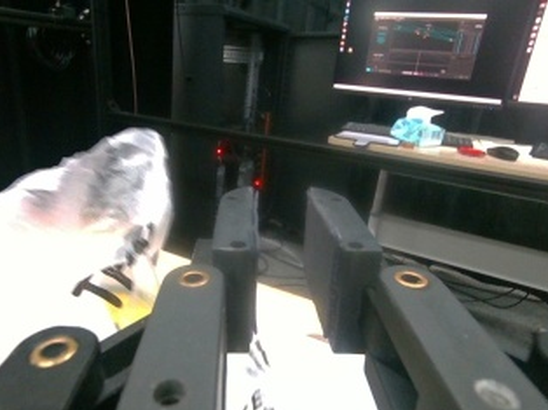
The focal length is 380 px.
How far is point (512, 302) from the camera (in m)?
1.70
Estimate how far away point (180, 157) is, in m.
1.60
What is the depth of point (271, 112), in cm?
204.0
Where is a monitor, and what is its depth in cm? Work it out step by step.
Location: (430, 51)
Opposite edges: (341, 35), (518, 55)
Apparent span = √((518 - 341)² + (55 - 35)²) = 178 px
Actual span ≈ 59.5 cm
Depth = focal length · actual span / apparent span = 380 · 59.5 / 178 = 127.0 cm
